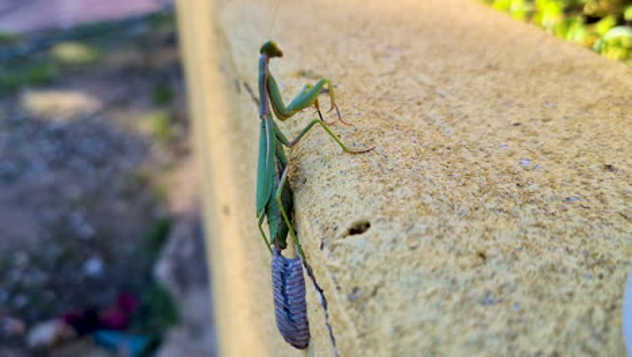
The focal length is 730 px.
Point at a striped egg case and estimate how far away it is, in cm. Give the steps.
Pixel: (291, 299)
Edges: (276, 249), (297, 348)
Apparent size = sqrt((297 - 276)^2 + (348 - 249)^2) = 101 px
Actual size: about 2.5 cm
Distance from the camera = focal length * actual size / apparent size = 730 * 2.5 / 101 = 18.1 cm
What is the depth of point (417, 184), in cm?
18.4
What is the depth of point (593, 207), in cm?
17.2
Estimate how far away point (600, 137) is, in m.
0.201
